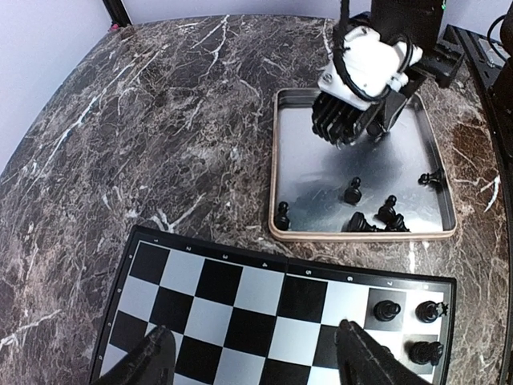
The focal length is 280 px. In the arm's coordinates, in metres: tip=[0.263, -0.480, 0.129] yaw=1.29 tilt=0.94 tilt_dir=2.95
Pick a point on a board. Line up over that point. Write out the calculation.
Board: pixel (253, 318)
Going straight down, the gripper lands at: (273, 336)
Gap right in the image ≈ -0.014 m
Gap up in the image ≈ 0.014 m
Image right, in the arm's axes = (cos(yaw), sin(yaw)) = (cos(1.29), sin(1.29)) = (0.277, 0.961)
Image up, in the arm's axes = (-sin(yaw), cos(yaw)) = (-0.961, 0.277)
Move = gap right · image right + gap up · image up = -0.014 · (0.277, 0.961) + 0.014 · (-0.961, 0.277) = (-0.017, -0.010) m
New position = tip + move = (0.263, -0.480) + (-0.017, -0.010) = (0.246, -0.490) m
Length of the move = √((-0.017)² + (-0.010)²) = 0.01972 m
Lined up to begin with (within 0.02 m)? 0.01972 < 0.02, so yes
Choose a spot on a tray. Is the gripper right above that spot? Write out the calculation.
Tray: pixel (313, 170)
Going straight down, the gripper lands at: (273, 336)
Gap right in the image ≈ 0.042 m
Gap up in the image ≈ 0.144 m
Image right, in the arm's axes = (cos(yaw), sin(yaw)) = (cos(1.29), sin(1.29)) = (0.277, 0.961)
Image up, in the arm's axes = (-sin(yaw), cos(yaw)) = (-0.961, 0.277)
Move = gap right · image right + gap up · image up = 0.042 · (0.277, 0.961) + 0.144 · (-0.961, 0.277) = (-0.127, 0.080) m
New position = tip + move = (0.263, -0.480) + (-0.127, 0.080) = (0.136, -0.400) m
Length of the move = √((-0.127)² + 0.080²) = 0.150 m
Lined up (within 0.02 m)? 0.150 ≥ 0.02, so no
